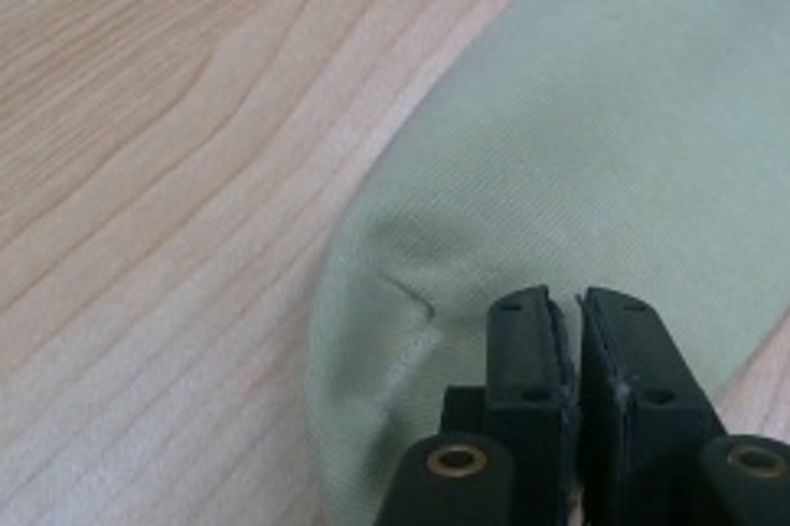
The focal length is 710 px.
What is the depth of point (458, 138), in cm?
10.7
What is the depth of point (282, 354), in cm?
11.3
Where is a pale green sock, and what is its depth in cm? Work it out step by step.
Location: (644, 148)
Endpoints: (483, 38), (785, 303)
Apparent span = √((785 - 483)² + (303 - 38)²) = 402 px
Actual span ≈ 7.4 cm
Depth = focal length × actual span / apparent span = 710 × 7.4 / 402 = 13.1 cm
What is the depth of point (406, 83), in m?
0.13
